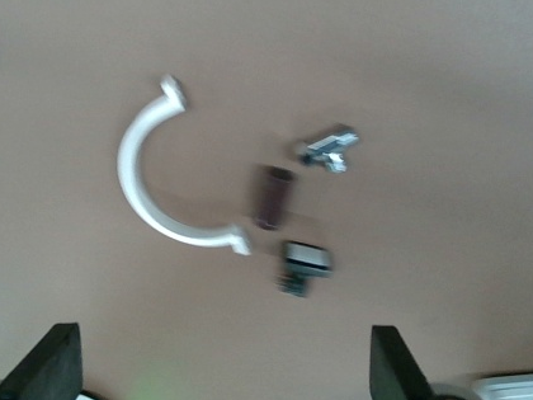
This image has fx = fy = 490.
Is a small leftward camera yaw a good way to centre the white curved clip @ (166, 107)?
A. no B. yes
B
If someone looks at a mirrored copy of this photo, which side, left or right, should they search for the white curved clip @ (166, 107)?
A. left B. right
B
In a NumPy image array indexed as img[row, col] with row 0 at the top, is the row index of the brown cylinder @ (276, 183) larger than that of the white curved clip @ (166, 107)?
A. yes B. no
A
